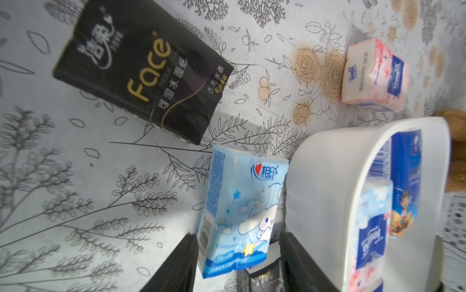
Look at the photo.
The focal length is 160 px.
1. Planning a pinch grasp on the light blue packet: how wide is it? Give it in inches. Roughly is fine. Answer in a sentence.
It's about 2 in across.
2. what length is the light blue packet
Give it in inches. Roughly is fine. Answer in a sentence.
I'd say 3 in.
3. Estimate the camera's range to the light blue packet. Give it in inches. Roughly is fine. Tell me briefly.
Maybe 4 in.
